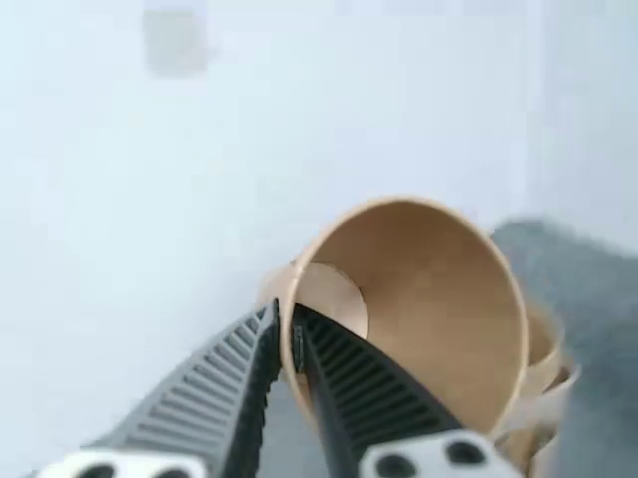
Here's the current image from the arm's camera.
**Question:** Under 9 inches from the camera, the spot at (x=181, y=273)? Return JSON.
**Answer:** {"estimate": false}

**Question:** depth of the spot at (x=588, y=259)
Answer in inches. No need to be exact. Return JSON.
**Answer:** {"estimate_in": 22}

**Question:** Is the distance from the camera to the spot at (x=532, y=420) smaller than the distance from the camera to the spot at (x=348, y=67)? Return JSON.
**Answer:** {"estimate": true}

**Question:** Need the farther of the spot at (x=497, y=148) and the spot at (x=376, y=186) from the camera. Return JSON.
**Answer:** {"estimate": "spot at (x=497, y=148)"}

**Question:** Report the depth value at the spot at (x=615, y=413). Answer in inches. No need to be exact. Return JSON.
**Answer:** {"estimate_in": 15}

